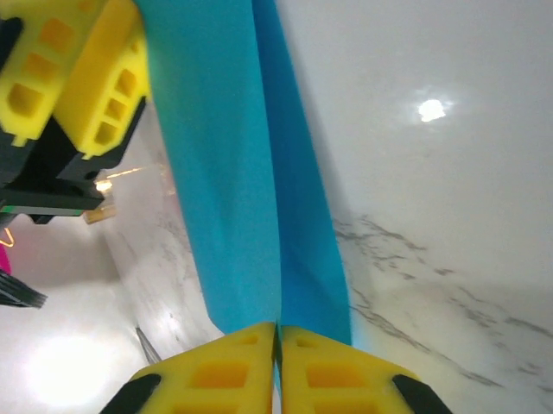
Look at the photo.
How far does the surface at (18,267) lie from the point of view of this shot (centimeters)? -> 56.9 centimeters.
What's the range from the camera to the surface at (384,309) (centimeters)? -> 7.8 centimeters.
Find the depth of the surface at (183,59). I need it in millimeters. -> 105 millimeters.
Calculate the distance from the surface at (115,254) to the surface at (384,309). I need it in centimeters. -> 54.0 centimeters.
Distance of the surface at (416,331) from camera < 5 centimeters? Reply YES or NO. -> NO.
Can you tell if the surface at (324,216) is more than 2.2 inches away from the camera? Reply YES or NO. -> YES.
